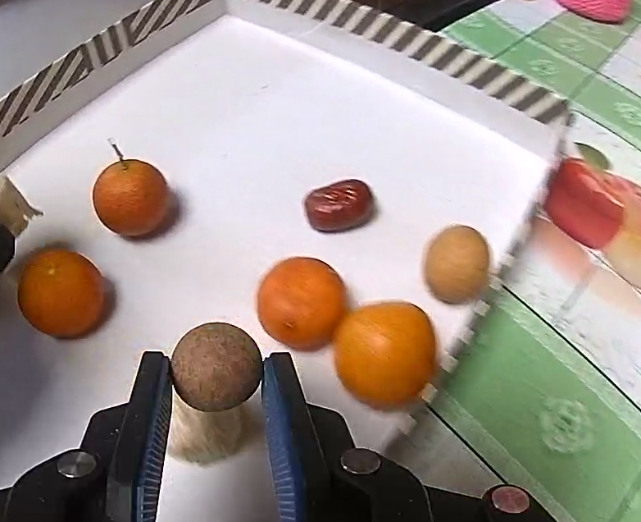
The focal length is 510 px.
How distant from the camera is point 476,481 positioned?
5.95 inches

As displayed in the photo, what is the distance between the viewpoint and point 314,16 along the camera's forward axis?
0.857 ft

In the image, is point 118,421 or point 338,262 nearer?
point 118,421

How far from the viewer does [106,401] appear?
15.9cm

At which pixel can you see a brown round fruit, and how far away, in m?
(219, 362), 0.115 m

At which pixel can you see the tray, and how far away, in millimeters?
[283, 83], 258 millimeters

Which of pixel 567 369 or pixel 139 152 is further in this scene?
pixel 139 152

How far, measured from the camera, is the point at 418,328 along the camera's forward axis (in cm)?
15.2

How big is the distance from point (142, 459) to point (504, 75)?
22.3 centimetres

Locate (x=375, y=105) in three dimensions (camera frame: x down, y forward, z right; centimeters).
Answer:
(-7.9, 25.1, 3.0)

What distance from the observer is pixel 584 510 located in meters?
0.142

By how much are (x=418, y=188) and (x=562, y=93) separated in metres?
0.144

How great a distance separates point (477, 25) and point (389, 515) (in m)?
0.339

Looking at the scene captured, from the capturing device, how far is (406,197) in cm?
21.7

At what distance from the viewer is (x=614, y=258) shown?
20.4 cm

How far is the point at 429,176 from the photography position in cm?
22.4

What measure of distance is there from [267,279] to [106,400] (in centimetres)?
7.1

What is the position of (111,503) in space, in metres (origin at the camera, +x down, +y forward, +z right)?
(0.040, 0.070, -0.032)

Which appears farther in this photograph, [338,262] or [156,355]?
[338,262]
